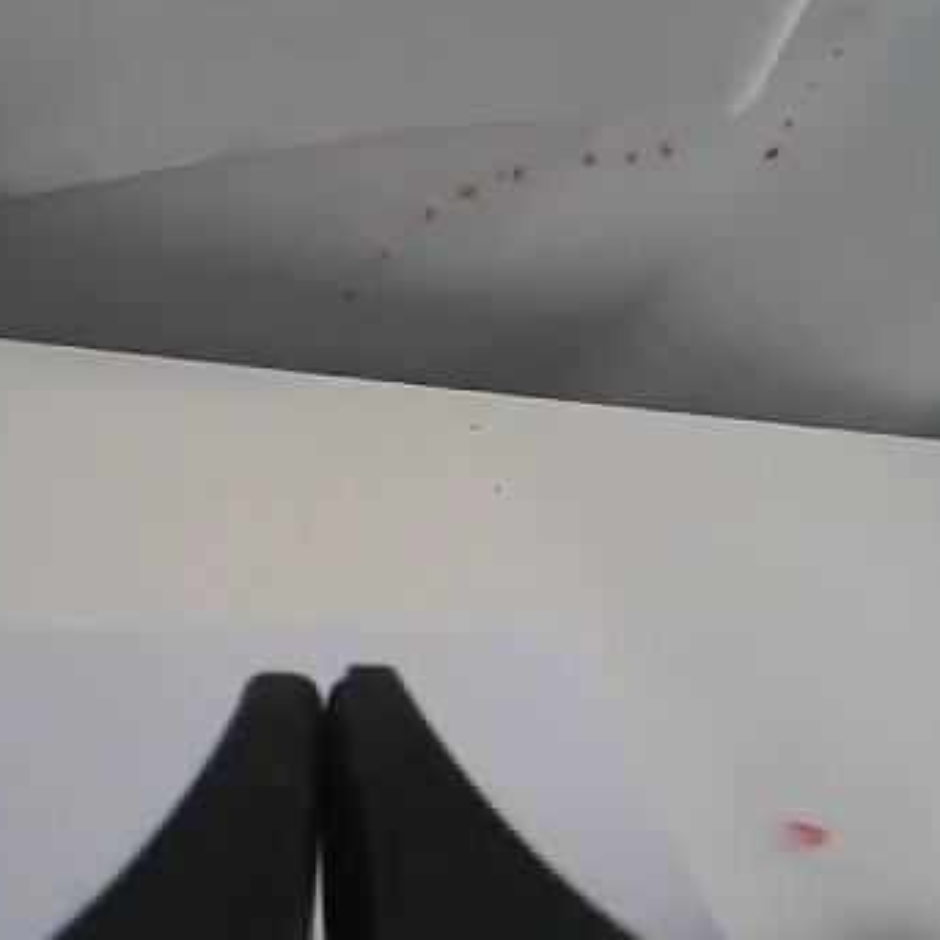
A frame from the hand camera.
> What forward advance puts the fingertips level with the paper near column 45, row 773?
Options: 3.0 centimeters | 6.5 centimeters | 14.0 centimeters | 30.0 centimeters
30.0 centimeters
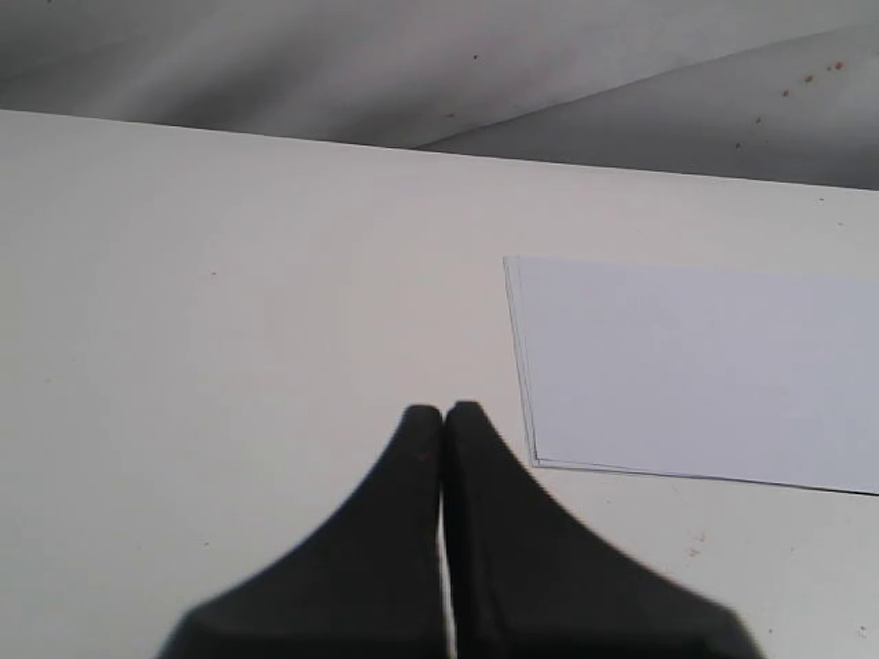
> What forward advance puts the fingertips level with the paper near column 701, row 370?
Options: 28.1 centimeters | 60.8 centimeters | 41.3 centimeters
28.1 centimeters
